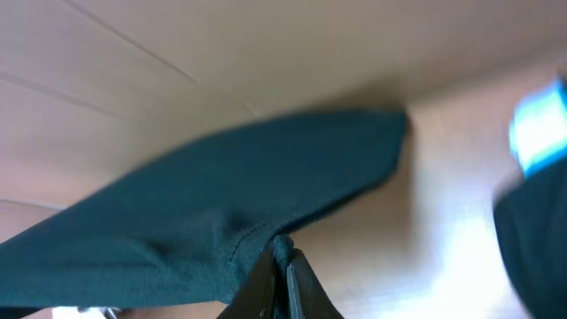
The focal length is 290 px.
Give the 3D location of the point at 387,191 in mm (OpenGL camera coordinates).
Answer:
(160, -50, -429)

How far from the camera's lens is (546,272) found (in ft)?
0.958

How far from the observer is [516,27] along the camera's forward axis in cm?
32.9

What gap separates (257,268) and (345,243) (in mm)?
390

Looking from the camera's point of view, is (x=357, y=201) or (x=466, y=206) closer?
(x=466, y=206)

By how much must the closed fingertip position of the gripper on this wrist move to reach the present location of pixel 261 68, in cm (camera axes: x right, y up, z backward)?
(-2.3, 14.5, -25.8)

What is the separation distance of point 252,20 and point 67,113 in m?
0.303

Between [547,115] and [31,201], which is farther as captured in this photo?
[31,201]

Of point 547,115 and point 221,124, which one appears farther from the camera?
point 221,124

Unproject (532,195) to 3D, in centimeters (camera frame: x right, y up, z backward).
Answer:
(28.0, -4.1, -31.6)

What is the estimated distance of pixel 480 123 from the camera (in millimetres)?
390

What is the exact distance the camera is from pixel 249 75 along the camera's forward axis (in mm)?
363

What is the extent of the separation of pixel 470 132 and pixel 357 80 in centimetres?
17.3

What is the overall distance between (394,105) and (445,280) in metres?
0.262

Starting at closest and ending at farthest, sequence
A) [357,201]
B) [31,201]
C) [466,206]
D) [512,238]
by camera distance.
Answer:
[512,238], [466,206], [357,201], [31,201]

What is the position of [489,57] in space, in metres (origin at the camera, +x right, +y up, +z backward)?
(0.274, 0.133, -0.373)

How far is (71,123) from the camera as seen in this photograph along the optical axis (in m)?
0.422

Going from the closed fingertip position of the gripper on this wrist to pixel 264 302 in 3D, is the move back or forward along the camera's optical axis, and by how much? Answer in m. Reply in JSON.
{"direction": "back", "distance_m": 0.035}

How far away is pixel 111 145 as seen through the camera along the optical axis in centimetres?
49.7

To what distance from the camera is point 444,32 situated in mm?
326

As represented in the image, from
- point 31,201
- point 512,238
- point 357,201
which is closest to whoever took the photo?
point 512,238

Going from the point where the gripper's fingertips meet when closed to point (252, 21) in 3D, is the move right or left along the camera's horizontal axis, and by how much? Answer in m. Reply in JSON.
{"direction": "left", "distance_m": 0.029}

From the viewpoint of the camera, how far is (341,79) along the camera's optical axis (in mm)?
388

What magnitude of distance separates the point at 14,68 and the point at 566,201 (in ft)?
1.992

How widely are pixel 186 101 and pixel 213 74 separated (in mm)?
69

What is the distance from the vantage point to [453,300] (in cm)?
33.9

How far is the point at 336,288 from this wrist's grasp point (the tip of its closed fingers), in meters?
0.371
